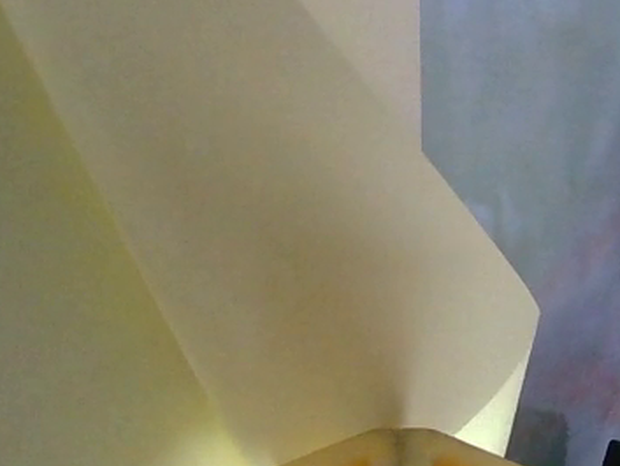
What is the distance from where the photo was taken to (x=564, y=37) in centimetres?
15.0

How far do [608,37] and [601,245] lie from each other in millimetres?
56

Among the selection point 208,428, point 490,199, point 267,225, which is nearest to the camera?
point 267,225

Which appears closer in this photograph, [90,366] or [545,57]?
[90,366]

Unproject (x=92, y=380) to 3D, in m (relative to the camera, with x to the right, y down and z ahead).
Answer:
(-0.027, 0.018, 0.090)

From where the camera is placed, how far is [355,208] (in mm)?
79

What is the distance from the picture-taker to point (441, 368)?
0.096 meters

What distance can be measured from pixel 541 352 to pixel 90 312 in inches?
4.71

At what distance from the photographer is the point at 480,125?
13.4 centimetres

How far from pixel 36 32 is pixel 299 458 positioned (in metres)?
0.055

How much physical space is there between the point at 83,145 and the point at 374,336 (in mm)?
40

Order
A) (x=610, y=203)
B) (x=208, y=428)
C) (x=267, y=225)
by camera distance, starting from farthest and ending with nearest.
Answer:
(x=610, y=203) > (x=208, y=428) > (x=267, y=225)

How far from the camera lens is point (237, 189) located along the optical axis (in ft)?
0.248

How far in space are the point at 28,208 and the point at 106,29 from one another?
23 millimetres

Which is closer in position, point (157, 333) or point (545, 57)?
point (157, 333)

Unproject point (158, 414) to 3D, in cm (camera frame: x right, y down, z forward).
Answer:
(-2.0, 2.4, 9.7)

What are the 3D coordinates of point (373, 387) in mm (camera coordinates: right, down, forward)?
(8, 19, 87)

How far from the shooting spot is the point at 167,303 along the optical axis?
0.292ft

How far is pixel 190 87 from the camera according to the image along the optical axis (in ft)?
0.240

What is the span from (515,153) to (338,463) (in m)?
0.087

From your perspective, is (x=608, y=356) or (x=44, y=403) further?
(x=608, y=356)

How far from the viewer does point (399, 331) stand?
87 millimetres

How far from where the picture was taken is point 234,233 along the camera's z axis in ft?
0.254
